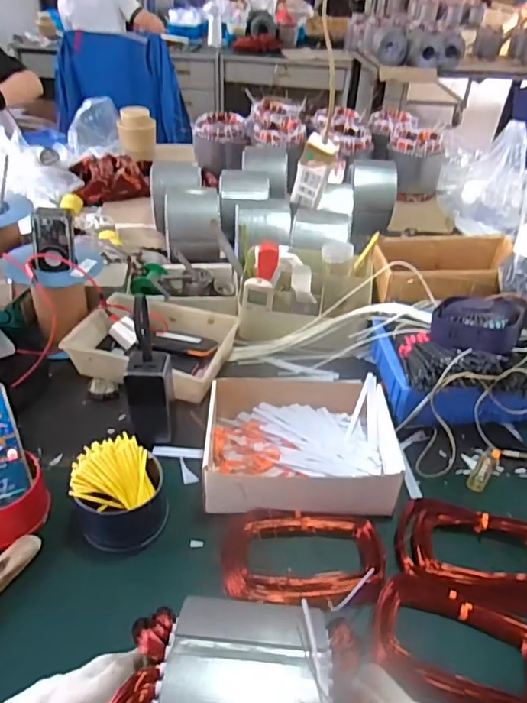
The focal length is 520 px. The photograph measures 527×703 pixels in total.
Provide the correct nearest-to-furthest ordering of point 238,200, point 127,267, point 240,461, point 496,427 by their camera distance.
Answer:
point 240,461
point 496,427
point 127,267
point 238,200

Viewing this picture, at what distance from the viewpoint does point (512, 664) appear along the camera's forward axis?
0.517 metres

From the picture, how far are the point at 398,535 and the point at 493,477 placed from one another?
0.627 feet

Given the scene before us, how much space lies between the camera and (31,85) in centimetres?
175.6

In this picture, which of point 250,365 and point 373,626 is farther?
point 250,365

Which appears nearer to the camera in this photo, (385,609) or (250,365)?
(385,609)

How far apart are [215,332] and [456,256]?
19.42 inches

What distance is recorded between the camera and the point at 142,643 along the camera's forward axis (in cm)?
35.6

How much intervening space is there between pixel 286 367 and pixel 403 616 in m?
0.443

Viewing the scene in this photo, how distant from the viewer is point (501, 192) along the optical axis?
50.54 inches

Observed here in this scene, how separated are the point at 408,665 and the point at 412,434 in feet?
1.124

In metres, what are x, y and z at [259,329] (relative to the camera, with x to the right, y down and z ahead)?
(-0.007, -0.037, 0.903)

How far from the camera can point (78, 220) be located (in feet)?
3.909

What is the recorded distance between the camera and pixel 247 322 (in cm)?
90.7

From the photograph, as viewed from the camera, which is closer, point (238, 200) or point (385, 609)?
point (385, 609)

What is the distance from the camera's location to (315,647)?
326 mm

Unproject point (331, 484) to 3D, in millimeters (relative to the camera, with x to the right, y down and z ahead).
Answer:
(86, 167, 647)

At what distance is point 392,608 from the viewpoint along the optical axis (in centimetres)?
54.0

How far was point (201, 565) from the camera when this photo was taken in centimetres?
59.6

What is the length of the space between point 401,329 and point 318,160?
369mm

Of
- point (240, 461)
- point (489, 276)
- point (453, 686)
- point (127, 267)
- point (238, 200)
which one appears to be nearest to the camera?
point (453, 686)

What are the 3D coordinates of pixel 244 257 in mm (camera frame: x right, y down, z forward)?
(-35, -173, 963)

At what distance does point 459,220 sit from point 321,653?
1233 millimetres
